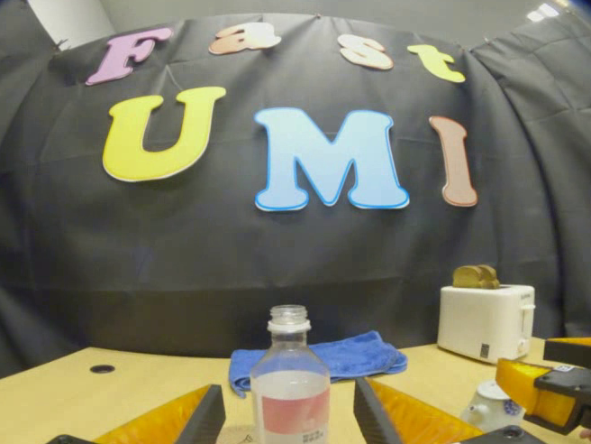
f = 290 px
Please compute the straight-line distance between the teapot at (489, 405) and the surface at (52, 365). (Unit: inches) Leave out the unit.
32.6
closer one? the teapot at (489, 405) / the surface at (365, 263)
teapot at (489, 405)
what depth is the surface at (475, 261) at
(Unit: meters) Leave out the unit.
0.692
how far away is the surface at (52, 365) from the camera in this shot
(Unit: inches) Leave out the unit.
16.1
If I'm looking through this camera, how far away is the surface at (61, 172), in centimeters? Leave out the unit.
63.1
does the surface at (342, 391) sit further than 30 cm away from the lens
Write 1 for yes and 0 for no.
1
